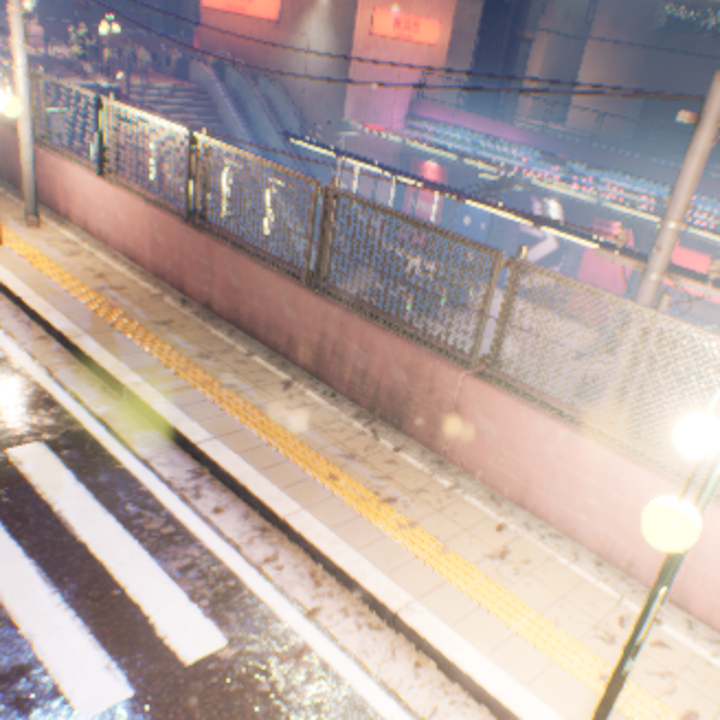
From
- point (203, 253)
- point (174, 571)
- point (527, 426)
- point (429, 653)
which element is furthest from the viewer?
point (203, 253)

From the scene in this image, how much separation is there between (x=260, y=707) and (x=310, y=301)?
483cm

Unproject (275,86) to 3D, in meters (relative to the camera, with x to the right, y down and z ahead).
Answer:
(-4.09, -13.23, 36.19)

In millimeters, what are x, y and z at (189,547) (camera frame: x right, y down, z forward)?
(-1411, 1586, 5786)

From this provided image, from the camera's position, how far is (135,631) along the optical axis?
490cm

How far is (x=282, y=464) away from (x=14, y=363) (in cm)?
366

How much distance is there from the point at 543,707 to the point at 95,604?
3.27 metres

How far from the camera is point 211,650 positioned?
4831 mm

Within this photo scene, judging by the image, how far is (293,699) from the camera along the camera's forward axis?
4547mm

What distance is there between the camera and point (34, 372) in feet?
26.7

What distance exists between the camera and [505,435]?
6559 millimetres

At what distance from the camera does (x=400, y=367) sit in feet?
24.3

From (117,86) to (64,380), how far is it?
26801 mm

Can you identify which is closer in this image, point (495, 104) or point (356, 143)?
point (356, 143)

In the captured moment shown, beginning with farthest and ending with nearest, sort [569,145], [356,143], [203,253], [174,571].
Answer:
[356,143], [569,145], [203,253], [174,571]

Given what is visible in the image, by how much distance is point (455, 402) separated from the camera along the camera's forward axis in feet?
22.9

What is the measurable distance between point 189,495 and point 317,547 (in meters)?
1.43

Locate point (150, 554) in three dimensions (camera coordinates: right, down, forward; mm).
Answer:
(-1696, 1599, 5647)

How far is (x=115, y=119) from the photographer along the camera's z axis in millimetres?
11089

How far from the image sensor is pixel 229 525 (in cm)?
610

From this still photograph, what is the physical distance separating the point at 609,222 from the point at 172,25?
51124 mm

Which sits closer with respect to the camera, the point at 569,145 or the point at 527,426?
the point at 527,426

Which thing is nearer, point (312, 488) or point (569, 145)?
point (312, 488)
